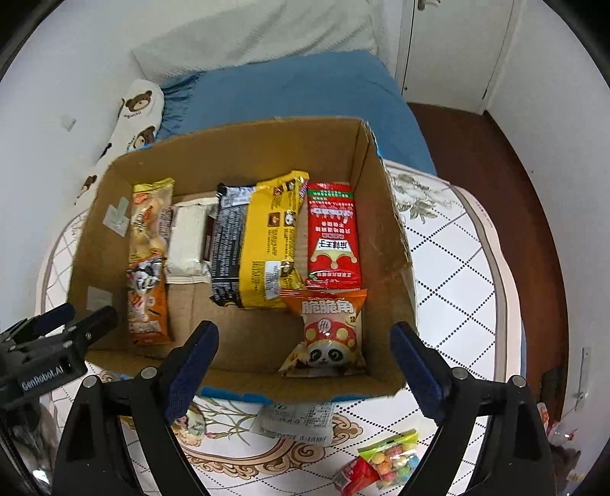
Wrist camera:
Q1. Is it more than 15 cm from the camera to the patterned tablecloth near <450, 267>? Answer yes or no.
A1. yes

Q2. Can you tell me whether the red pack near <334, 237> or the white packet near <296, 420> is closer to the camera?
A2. the white packet

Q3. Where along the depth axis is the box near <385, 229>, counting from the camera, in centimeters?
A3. 21.4 cm

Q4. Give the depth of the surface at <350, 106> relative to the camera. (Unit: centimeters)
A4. 86.9 cm

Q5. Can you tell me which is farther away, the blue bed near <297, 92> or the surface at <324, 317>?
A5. the blue bed near <297, 92>

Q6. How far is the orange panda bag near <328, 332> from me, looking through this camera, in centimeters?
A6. 21.4 cm

